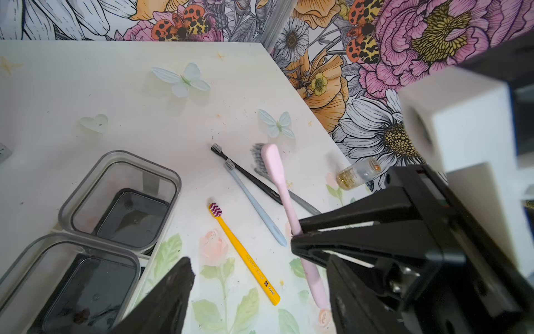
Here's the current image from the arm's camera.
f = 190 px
The straight-line distance between the gripper tips and the small bottle seen at 357,173 is 43.0 cm.
The left-right offset of the yellow toothbrush seen at 242,252 with respect to the end effector is 3.0 cm to the left.
The camera depth at the yellow toothbrush seen at 242,252 is 30.3 cm.
